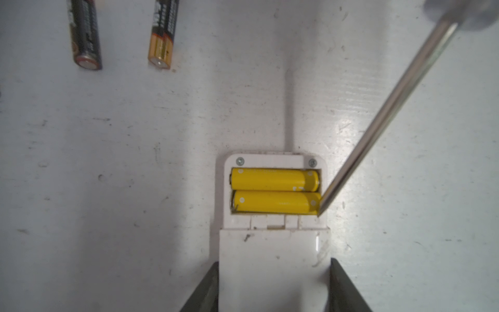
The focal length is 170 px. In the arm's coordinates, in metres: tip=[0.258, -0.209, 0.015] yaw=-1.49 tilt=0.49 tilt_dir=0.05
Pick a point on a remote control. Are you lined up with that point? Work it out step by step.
Remote control: at (274, 270)
Spot straight below the gripper: (267, 271)
Offset right in the image ≈ 0.003 m
Offset up in the image ≈ 0.011 m
Image right, in the arm's axes = (cos(yaw), sin(yaw)) = (cos(-1.49), sin(-1.49)) = (0.081, -0.997)
Image up, in the arm's axes = (-sin(yaw), cos(yaw)) = (0.997, 0.081)
Move = offset right × image right + offset up × image up = 0.003 × (0.081, -0.997) + 0.011 × (0.997, 0.081) = (0.011, -0.002) m
Target = tip + move = (0.258, -0.209) + (0.011, -0.002) = (0.269, -0.211) m
Distance to move = √(0.011² + (-0.002)²) = 0.011 m
Lined up (within 0.02 m)? 0.011 < 0.02, so yes
